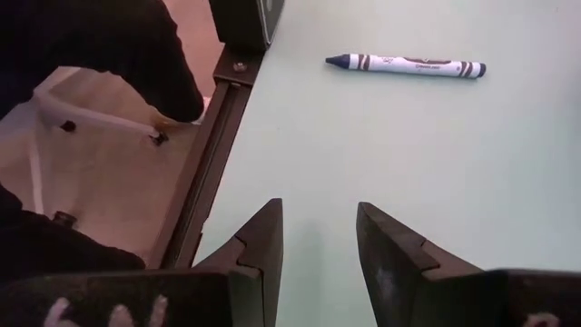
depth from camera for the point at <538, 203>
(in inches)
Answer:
Roughly 5.7in from the viewpoint.
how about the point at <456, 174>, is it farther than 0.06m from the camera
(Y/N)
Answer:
Y
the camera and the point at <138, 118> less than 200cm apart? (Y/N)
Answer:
Y
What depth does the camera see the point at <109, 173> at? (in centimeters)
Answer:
About 101.4cm.
